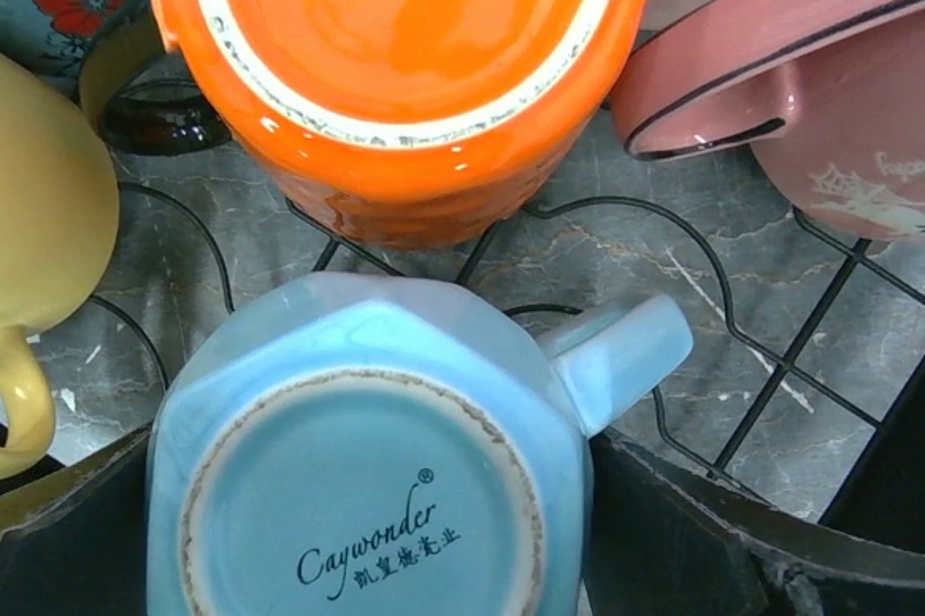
If a printed copy of the photo were rotated by 180 degrees twice, where would the pink cup at (871, 70) be, right or left?
Right
If you subtract the horizontal image position of the light blue cup at (367, 491) from that of the pink cup at (871, 70), measured from the left edge, is the result positive?
Yes
Reading the image line by line, starting at the top like a page of text, which of the pink cup at (871, 70) or the light blue cup at (367, 491) comes later?
The light blue cup
